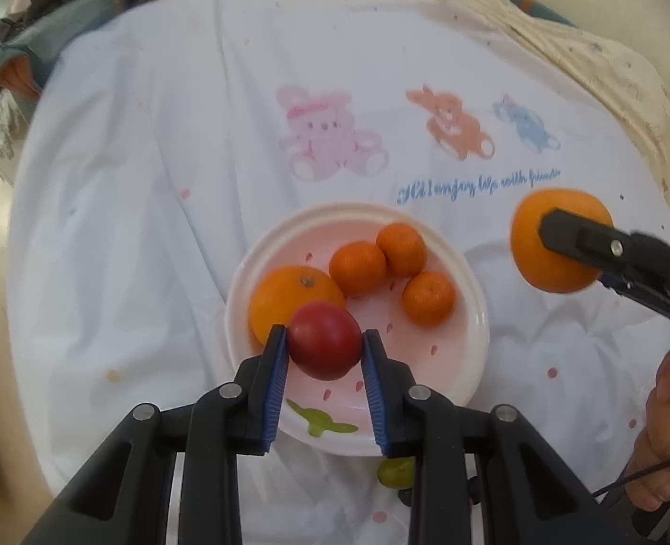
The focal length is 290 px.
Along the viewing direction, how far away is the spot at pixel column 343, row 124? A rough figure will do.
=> 30 cm.
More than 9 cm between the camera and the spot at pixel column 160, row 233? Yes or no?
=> Yes.
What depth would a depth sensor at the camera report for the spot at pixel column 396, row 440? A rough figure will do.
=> 6 cm.
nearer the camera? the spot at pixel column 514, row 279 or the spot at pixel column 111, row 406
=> The spot at pixel column 111, row 406.
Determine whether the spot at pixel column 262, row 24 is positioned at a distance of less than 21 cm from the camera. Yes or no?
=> No.
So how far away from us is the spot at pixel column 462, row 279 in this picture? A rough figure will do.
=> 23 cm.
